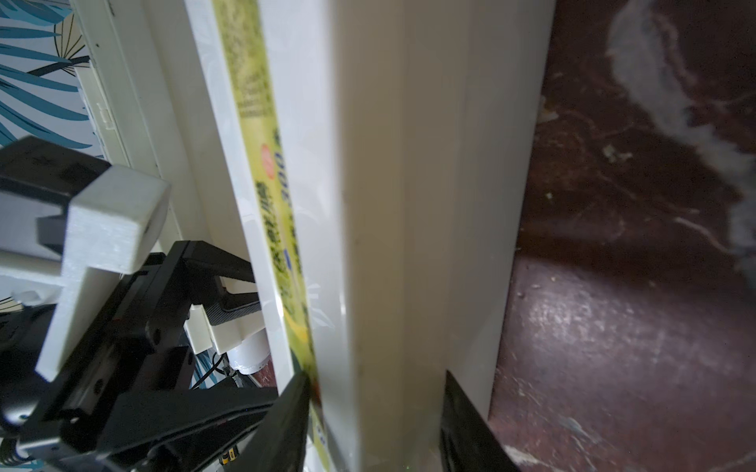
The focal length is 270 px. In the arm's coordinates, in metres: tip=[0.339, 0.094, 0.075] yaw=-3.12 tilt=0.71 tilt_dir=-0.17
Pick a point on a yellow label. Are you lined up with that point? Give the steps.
Yellow label: pixel (253, 89)
Where the gripper would land if lowered vertically: (373, 383)
Gap right in the image ≈ -0.016 m
Gap up in the image ≈ 0.087 m
Image right, in the arm's axes = (cos(yaw), sin(yaw)) = (cos(-3.12), sin(-3.12)) = (-1.000, -0.022)
Image up, in the arm's axes = (-sin(yaw), cos(yaw)) = (0.022, -1.000)
Move = gap right × image right + gap up × image up = -0.016 × (-1.000, -0.022) + 0.087 × (0.022, -1.000) = (0.018, -0.087) m
New position = tip + move = (0.339, 0.094) + (0.018, -0.087) = (0.357, 0.007) m
Distance to move = √(0.018² + (-0.087)²) = 0.089 m
Lined up (within 0.02 m)? 0.089 ≥ 0.02, so no
